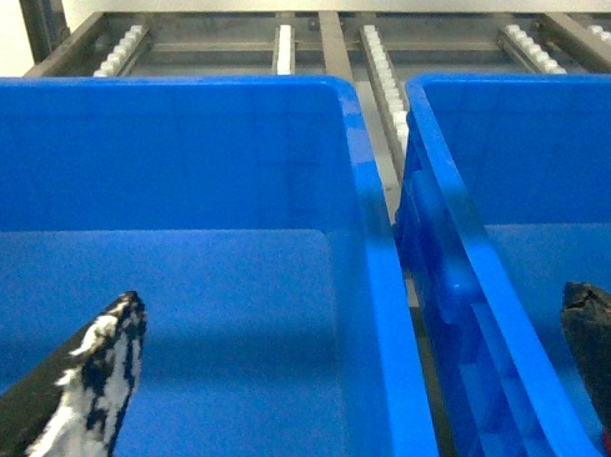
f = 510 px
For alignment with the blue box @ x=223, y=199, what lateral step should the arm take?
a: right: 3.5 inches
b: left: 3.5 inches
b
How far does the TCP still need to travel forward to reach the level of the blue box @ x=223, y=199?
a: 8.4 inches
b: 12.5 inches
b
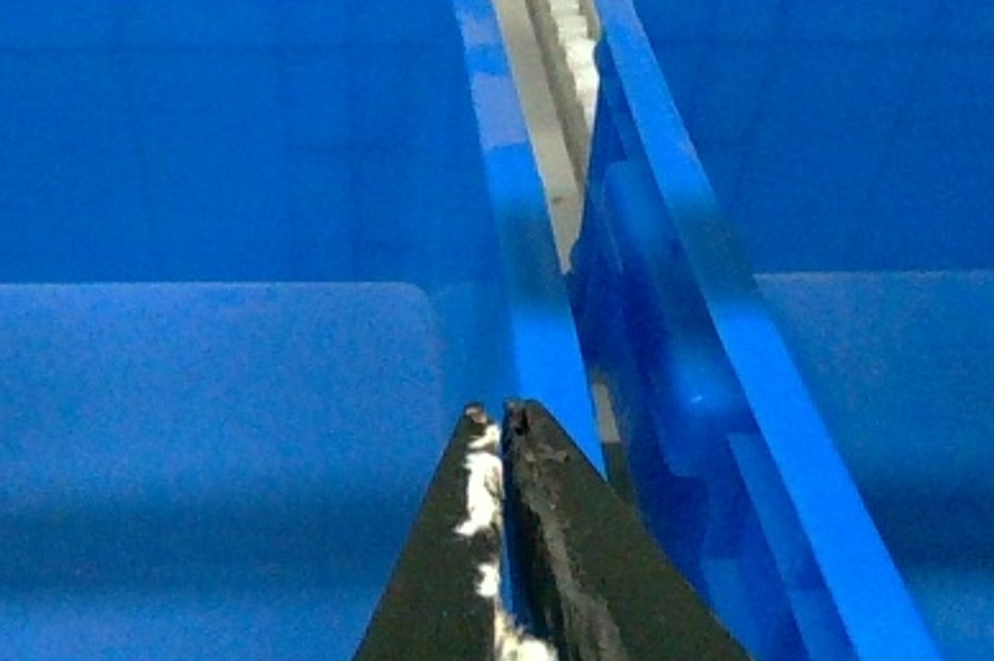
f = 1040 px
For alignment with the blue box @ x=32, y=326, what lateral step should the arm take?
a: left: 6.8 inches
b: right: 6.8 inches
a
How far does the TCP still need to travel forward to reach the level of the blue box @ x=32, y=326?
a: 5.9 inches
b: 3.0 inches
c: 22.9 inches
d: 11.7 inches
d
